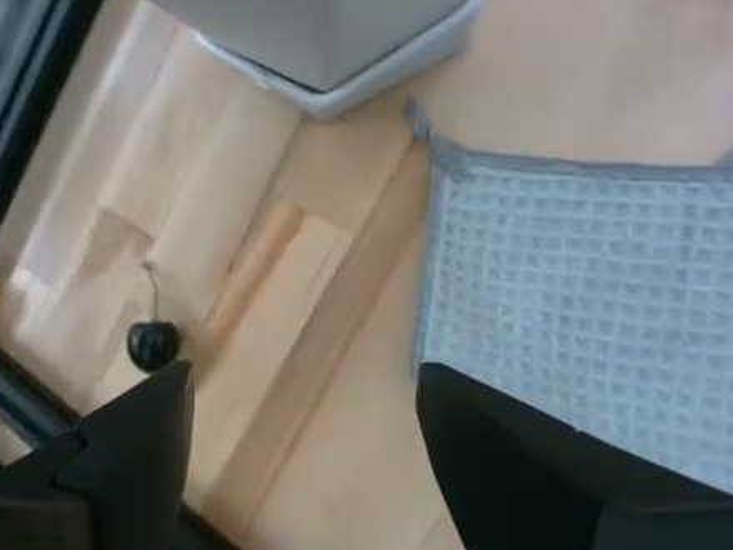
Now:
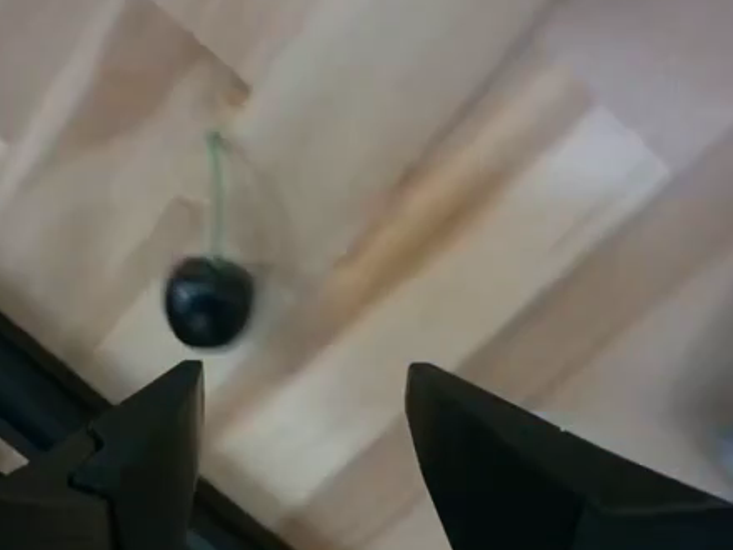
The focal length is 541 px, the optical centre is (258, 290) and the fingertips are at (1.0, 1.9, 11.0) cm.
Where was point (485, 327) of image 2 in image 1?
[288, 341]
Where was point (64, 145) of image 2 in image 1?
[74, 284]
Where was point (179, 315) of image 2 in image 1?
[135, 353]
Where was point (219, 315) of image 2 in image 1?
[157, 348]
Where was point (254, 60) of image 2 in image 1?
[155, 226]
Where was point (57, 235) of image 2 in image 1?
[72, 332]
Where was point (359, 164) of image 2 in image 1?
[206, 264]
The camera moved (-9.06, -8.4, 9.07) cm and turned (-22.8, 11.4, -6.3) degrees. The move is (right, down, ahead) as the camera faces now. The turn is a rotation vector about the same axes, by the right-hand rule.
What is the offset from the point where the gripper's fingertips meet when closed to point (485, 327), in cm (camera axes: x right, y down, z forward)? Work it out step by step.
Match in image 1: (288, 341)
Lens distortion: small
Without the rotation = (288, 341) rotated by (22.8, -11.4, 6.3) degrees = (184, 116)
Shift in x = 184 - 485 = -301 px
Pixels from centre = 184 - 258 = -74 px
Depth = (focal length × move right - pixels from centre × move ahead) / shift = (541 × (-9.06) - (-74) × 9.07) / (-301) = (-4901.46 - (-671.18)) / (-301) = -4230.28 / (-301) = 14.1 cm
Right of the camera = (x - centre x) × depth / focal length = (485 - 258) × 14.1 / 541 = 5.9 cm
Down from the camera = (y - centre y) × depth / focal length = (327 - 290) × 14.1 / 541 = 1.0 cm
From the fingertips = (right, down, depth) - fingertips = (5.9, 1.0, 14.1) - (1.0, 1.9, 11.0) = (4.9, -0.9, 3.1) cm
Between the fingers? no
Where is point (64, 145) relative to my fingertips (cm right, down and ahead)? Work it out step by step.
Match in image 1: (74, 284)
Lens distortion: small
Without the rotation = (74, 284) rotated by (22.8, -11.4, 6.3) degrees = (-70, 10)
Shift in y = 10 - 145 = -135 px
Pixels from centre = 10 - 290 = -280 px
Depth = (focal length × move down - pixels from centre × move ahead) / shift = (541 × (-8.4) - (-280) × 9.07) / (-135) = (-4544.4 - (-2539.6)) / (-135) = -2004.8 / (-135) = 14.9 cm
Right of the camera = (x - centre x) × depth / focal length = (64 - 258) × 14.9 / 541 = -5.3 cm
Down from the camera = (y - centre y) × depth / focal length = (145 - 290) × 14.9 / 541 = -4.0 cm
From the fingertips = (right, down, depth) - fingertips = (-5.3, -4.0, 14.9) - (1.0, 1.9, 11.0) = (-6.3, -5.9, 3.9) cm
Between the fingers? no
